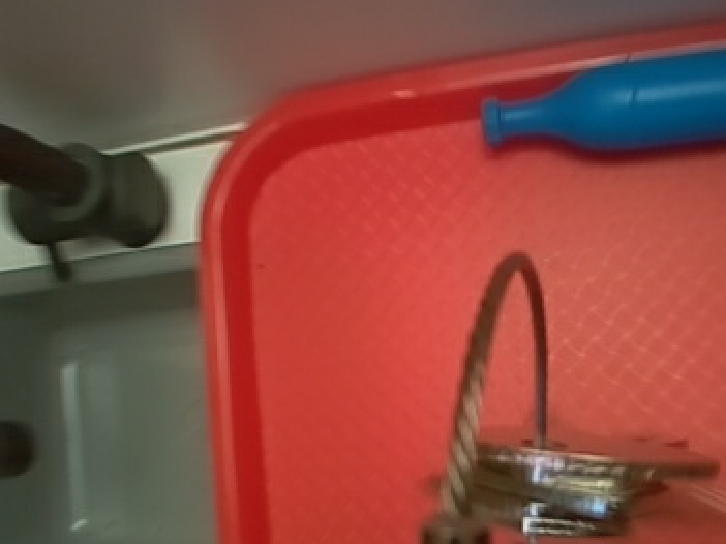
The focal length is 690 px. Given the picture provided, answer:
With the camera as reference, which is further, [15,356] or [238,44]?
[15,356]

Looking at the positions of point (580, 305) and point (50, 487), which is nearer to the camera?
point (580, 305)

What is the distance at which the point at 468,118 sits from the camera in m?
0.298

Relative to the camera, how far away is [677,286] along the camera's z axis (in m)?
0.259

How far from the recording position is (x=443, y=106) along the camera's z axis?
0.972 ft

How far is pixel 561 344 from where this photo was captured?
268mm

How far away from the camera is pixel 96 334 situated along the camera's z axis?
36.5 centimetres

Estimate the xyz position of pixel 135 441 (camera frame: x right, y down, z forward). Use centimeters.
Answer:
(-11.7, 8.5, 34.7)

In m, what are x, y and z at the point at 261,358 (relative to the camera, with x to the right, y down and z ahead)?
(-0.045, 0.038, 0.306)

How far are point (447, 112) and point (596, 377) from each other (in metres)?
0.127

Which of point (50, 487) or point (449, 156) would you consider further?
point (50, 487)

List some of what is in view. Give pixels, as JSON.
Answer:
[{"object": "silver keys", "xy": [588, 474]}]

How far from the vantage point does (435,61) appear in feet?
0.982

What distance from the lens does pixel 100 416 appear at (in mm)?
357

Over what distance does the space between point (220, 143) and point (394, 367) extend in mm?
144

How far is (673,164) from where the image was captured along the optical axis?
26.9cm

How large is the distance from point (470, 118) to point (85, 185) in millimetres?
173

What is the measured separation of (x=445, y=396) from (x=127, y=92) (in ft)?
0.644
